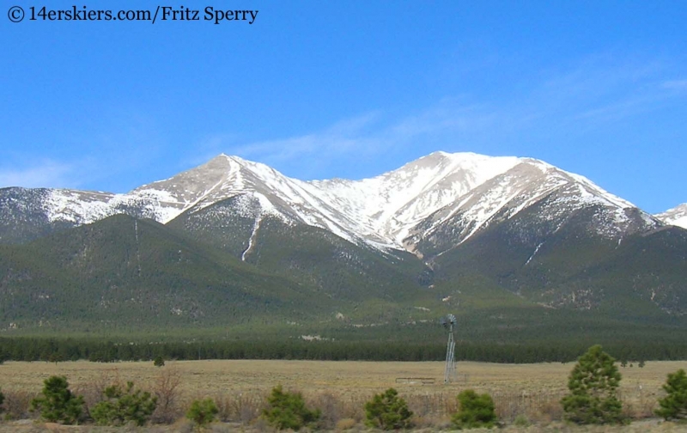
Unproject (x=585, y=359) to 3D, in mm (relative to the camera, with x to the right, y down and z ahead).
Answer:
(12848, 7599, 48969)

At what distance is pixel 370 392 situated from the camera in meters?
78.1

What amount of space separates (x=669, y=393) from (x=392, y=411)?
46.7 feet

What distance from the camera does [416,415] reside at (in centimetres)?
5119

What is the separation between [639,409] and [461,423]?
10.7 m

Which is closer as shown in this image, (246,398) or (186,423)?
(186,423)

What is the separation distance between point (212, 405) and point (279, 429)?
13.0ft

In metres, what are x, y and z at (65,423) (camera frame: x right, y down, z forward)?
(-15.84, 11.82, 52.53)

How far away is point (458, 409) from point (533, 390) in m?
27.6

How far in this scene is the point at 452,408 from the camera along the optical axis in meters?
53.2

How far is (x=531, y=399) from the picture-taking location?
59156 millimetres

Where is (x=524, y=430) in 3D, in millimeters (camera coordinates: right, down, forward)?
(8896, 10544, 45344)

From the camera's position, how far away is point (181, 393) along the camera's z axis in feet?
209

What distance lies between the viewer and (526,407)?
174 feet

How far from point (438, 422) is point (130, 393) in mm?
19384

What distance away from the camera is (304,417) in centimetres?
5003

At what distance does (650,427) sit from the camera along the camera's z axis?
44.1 m

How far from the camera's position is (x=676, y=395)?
151 feet

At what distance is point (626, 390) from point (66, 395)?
4134cm

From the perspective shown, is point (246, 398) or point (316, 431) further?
point (246, 398)
